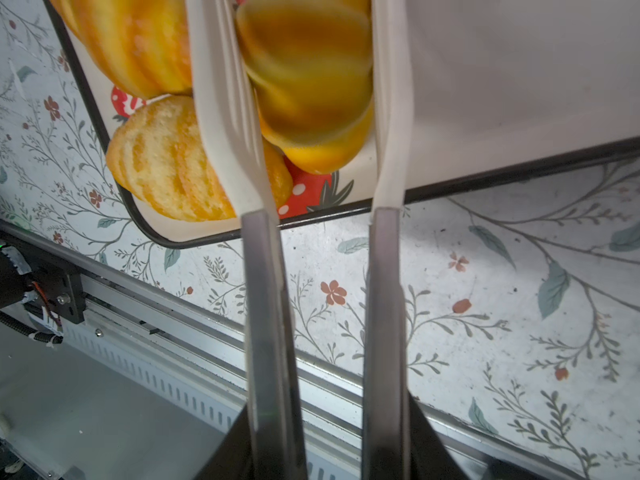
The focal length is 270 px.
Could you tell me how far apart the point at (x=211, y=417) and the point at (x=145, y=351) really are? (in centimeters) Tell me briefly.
The point at (x=211, y=417) and the point at (x=145, y=351) are 9.6 centimeters apart.
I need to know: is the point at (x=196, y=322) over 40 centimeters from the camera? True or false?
False
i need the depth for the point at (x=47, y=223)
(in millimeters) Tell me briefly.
Looking through the camera, the point at (x=47, y=223) is about 301 millimeters away.
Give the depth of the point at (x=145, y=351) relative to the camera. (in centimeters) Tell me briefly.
The point at (x=145, y=351) sits 29.7 centimeters from the camera.
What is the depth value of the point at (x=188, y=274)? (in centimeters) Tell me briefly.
The distance between the lens and the point at (x=188, y=274) is 23.8 centimeters.
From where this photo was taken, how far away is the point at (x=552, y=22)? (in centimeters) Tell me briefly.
Measured from the camera, the point at (x=552, y=22) is 10.2 centimeters away.
